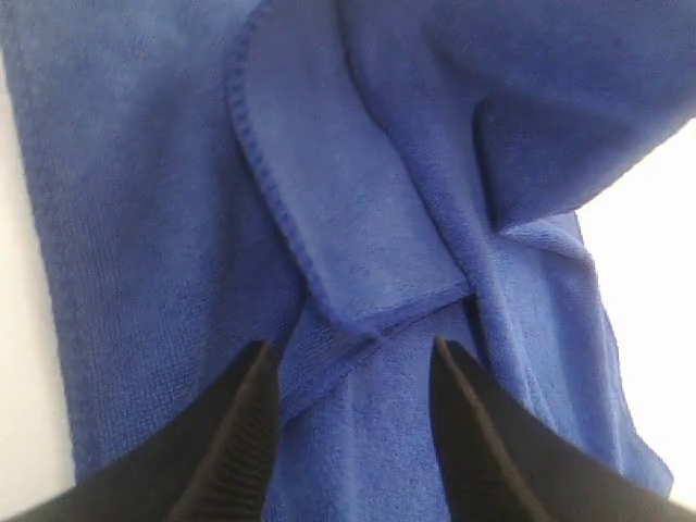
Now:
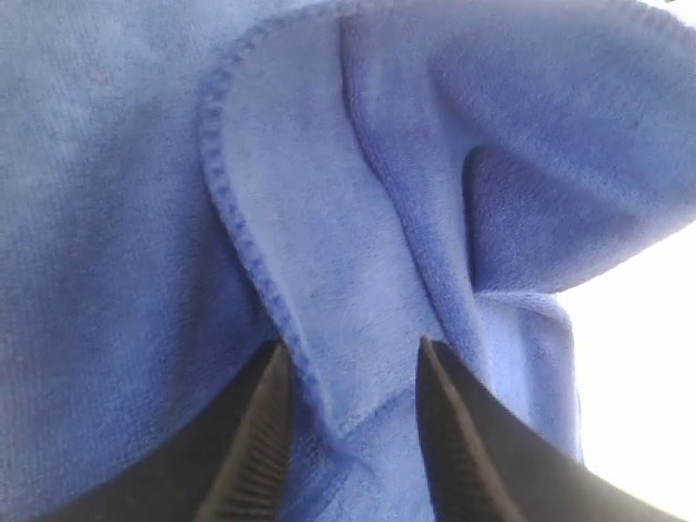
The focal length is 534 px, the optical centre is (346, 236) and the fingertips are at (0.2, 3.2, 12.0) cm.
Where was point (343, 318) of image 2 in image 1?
[356, 240]
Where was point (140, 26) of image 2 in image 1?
[170, 16]
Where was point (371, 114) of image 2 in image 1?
[371, 75]
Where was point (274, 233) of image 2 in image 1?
[292, 176]
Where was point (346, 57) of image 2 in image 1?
[345, 28]
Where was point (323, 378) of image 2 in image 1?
[339, 284]
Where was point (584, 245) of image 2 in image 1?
[588, 163]
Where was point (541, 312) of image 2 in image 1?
[561, 252]
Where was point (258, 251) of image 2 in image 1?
[279, 192]
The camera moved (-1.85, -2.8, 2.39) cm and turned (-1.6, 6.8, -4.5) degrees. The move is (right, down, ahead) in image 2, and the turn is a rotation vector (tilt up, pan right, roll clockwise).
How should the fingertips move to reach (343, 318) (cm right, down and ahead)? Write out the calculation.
Match in image 1: (356, 240)
Lens distortion: small
Corrected for the turn = (356, 240) rotated by (1.6, -6.8, 4.5) degrees = (293, 223)
Disparity in y = 223 − 318 = -95 px
Pixels from centre = 223 − 236 = -13 px
Depth = (focal length × move down − pixels from centre × move ahead) / disparity = (534 × (-2.8) − (-13) × 2.39) / (-95) = (-1495.2 − (-31.07)) / (-95) = -1464.13 / (-95) = 15.4 cm
Right of the camera = (x − centre x) × depth / focal length = (343 − 346) × 15.4 / 534 = -0.1 cm
Down from the camera = (y − centre y) × depth / focal length = (318 − 236) × 15.4 / 534 = 2.4 cm
Offset = (right, down, depth) − fingertips = (-0.1, 2.4, 15.4) − (0.2, 3.2, 12.0) = (-0.3, -0.8, 3.4) cm
If I closed now, would that point be between the fingertips? no
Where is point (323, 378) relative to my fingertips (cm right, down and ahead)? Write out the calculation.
Match in image 1: (339, 284)
Lens distortion: small
Corrected for the turn = (339, 284) rotated by (1.6, -6.8, 4.5) degrees = (272, 266)
Disparity in y = 266 − 378 = -112 px
Pixels from centre = 266 − 236 = 30 px
Depth = (focal length × move down − pixels from centre × move ahead) / disparity = (534 × (-2.8) − 30 × 2.39) / (-112) = (-1495.2 − 71.7) / (-112) = -1566.9 / (-112) = 14.0 cm
Right of the camera = (x − centre x) × depth / focal length = (323 − 346) × 14.0 / 534 = -0.6 cm
Down from the camera = (y − centre y) × depth / focal length = (378 − 236) × 14.0 / 534 = 3.7 cm
Offset = (right, down, depth) − fingertips = (-0.6, 3.7, 14.0) − (0.2, 3.2, 12.0) = (-0.8, 0.5, 2.0) cm
If I closed now, would that point be between the fingertips? no
